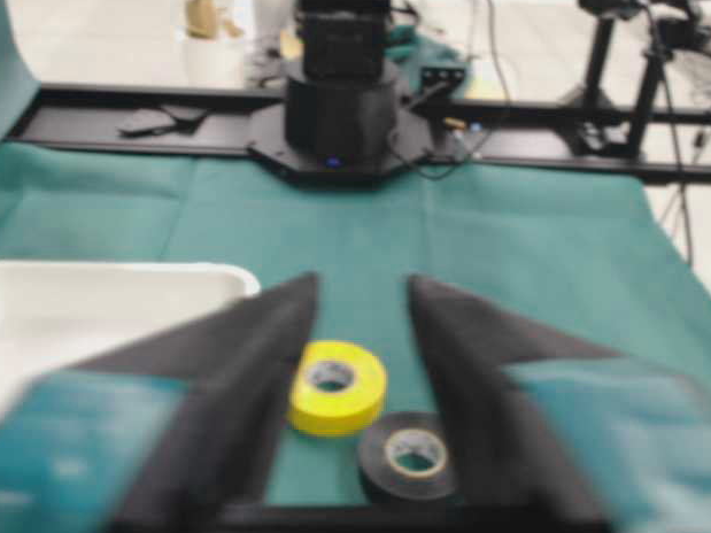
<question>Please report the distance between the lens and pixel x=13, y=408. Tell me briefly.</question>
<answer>From the lens, pixel x=13, y=408 is about 92 mm away.</answer>
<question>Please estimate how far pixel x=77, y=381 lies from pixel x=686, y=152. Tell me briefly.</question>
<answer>The actual distance between pixel x=77, y=381 and pixel x=686, y=152 is close to 935 mm.</answer>
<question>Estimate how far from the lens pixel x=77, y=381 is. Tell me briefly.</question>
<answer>The camera is separated from pixel x=77, y=381 by 97 mm.</answer>
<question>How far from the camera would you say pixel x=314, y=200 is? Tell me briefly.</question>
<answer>Pixel x=314, y=200 sits 754 mm from the camera.</answer>
